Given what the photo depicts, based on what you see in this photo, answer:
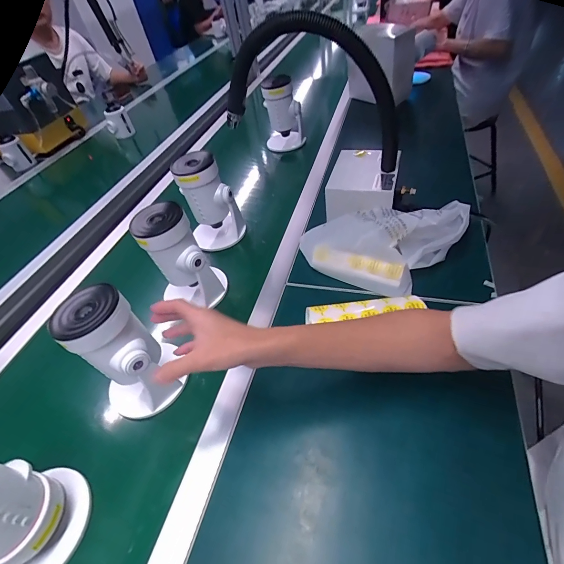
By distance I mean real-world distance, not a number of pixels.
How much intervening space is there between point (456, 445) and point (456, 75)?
3.423 ft

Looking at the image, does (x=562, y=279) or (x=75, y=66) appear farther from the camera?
(x=75, y=66)

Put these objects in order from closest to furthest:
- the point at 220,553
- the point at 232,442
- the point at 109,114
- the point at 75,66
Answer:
the point at 220,553 → the point at 232,442 → the point at 109,114 → the point at 75,66

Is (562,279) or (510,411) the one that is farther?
(510,411)

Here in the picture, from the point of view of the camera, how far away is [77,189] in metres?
1.307

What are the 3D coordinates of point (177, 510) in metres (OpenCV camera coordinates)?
(-0.165, 0.361, 0.525)

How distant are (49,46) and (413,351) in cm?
167.6

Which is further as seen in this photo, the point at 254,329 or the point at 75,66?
the point at 75,66

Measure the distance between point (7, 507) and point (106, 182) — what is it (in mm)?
1272

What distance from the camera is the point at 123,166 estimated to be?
133.6 cm

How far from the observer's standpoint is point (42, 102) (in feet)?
3.349

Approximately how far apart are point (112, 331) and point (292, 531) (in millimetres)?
301

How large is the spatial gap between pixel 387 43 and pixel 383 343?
745 millimetres

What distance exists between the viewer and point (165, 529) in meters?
0.510

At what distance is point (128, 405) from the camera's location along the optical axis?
0.485 meters

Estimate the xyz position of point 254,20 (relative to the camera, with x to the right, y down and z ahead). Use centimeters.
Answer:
(-14.3, -135.3, 170.7)

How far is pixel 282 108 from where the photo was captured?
86.2cm

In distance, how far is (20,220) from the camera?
1222 mm

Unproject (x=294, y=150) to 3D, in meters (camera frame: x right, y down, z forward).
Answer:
(0.037, -0.395, 0.994)

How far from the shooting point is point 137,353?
0.418m

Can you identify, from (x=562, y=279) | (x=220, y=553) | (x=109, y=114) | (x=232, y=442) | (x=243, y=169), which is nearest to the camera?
(x=562, y=279)

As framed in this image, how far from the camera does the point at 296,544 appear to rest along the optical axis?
351 mm

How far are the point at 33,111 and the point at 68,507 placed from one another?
112.3 cm
